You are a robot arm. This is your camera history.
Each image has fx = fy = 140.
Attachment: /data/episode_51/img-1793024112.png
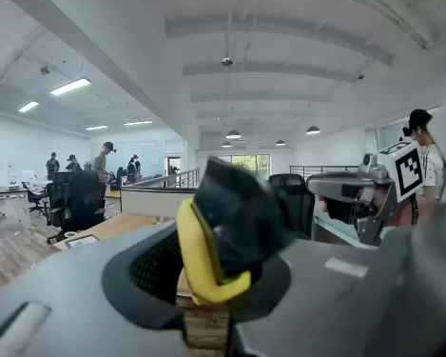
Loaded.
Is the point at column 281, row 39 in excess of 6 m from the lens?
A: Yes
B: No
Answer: B
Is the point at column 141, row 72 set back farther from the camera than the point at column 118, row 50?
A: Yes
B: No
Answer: A
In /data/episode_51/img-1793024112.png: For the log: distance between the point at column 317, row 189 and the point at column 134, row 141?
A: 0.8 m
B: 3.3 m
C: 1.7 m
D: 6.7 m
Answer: D
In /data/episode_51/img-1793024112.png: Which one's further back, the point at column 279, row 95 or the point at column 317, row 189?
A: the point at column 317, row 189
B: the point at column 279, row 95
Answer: B
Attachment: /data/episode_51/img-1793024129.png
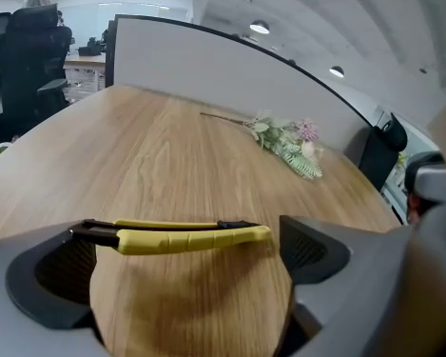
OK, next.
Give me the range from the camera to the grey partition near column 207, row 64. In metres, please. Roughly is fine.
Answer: 0.4 m
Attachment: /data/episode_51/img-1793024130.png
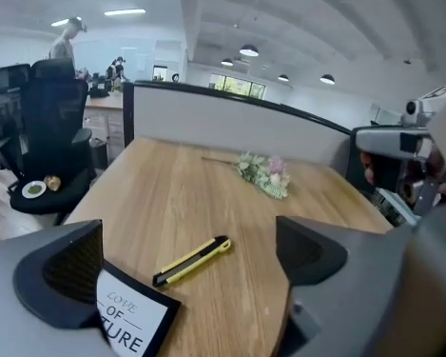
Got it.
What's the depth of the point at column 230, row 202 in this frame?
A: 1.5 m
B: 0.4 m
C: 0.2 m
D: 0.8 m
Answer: B
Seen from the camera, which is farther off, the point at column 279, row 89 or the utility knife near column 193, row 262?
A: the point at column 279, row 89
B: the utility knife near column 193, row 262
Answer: A
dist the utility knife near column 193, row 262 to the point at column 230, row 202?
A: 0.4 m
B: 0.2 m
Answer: B
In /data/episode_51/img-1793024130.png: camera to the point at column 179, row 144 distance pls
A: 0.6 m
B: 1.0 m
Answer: A
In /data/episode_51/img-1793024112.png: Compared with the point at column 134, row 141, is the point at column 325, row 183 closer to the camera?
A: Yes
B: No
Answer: A
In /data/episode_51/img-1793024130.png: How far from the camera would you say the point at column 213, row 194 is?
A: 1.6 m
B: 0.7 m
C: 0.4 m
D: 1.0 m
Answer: C
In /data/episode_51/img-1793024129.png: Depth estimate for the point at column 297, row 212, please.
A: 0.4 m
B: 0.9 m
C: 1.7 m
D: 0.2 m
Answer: D
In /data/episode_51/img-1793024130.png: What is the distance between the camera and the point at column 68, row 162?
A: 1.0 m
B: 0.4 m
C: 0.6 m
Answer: C
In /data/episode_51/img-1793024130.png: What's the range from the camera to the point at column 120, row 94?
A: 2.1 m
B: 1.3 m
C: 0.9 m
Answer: B
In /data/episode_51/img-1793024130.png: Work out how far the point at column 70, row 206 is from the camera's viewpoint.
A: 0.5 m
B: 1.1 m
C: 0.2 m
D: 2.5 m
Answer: A
